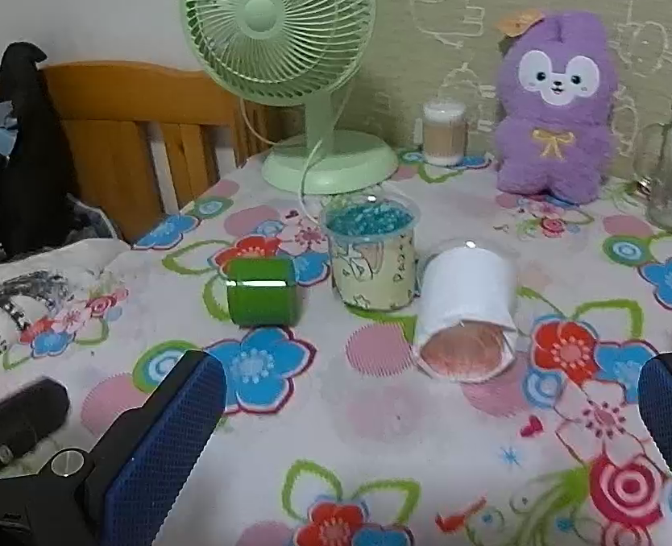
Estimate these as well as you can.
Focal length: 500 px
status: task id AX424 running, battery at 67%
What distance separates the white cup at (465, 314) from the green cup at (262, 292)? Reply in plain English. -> Taking depth into account, the white cup at (465, 314) and the green cup at (262, 292) are 0.150 m apart.
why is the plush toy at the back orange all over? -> it isn't orange all over, its body is purple.
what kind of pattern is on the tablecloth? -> it has big colorful flowers along with circles and green leafy outlines on a white background.
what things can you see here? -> there's a fan, a plush toy, a few cups or containers, a wooden chair and a table with a cloth on it.
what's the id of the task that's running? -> task AX424
